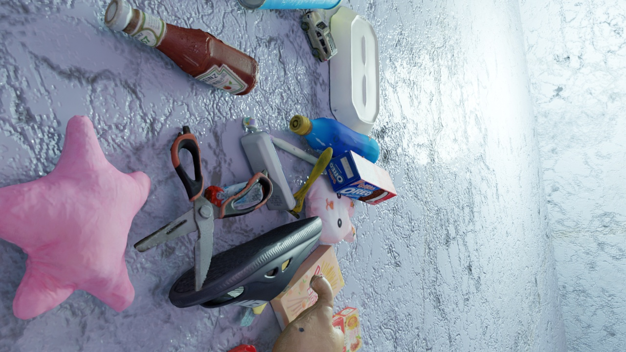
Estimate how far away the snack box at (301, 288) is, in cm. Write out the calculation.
Edge pixels: (336, 259), (278, 323)
Actual size parallel to the image plane ≈ 14.3 cm
Size in pixels = √((336 − 278)² + (323 − 259)²) = 86 px
Focal length ≈ 450 px
Depth = focal length × actual size / size in pixels = 450 × 14.3 / 86 = 74.8 cm
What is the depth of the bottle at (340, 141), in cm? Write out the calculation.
Edge pixels: (289, 121), (379, 155)
Actual size parallel to the image plane ≈ 17.0 cm
Size in pixels = √((379 − 289)² + (155 − 121)²) = 96 px
Depth = focal length × actual size / size in pixels = 450 × 17.0 / 96 = 79.7 cm
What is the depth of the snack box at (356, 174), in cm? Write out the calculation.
Edge pixels: (331, 159), (395, 196)
Actual size parallel to the image plane ≈ 13.5 cm
Size in pixels = √((395 − 331)² + (196 − 159)²) = 74 px
Depth = focal length × actual size / size in pixels = 450 × 13.5 / 74 = 82.1 cm
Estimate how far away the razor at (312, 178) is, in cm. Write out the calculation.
Edge pixels: (328, 147), (292, 214)
Actual size parallel to the image plane ≈ 12.4 cm
Size in pixels = √((328 − 292)² + (214 − 147)²) = 76 px
Depth = focal length × actual size / size in pixels = 450 × 12.4 / 76 = 73.4 cm
